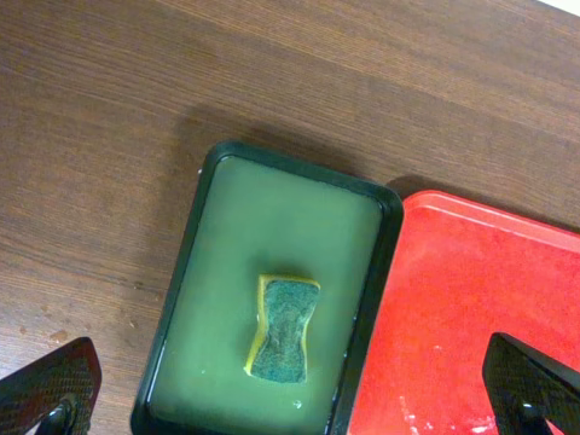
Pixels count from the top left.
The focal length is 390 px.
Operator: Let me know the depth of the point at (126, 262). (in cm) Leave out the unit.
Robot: 36.6
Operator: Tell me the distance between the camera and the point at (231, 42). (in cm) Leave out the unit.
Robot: 39.2
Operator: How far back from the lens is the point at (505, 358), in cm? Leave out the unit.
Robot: 8.6
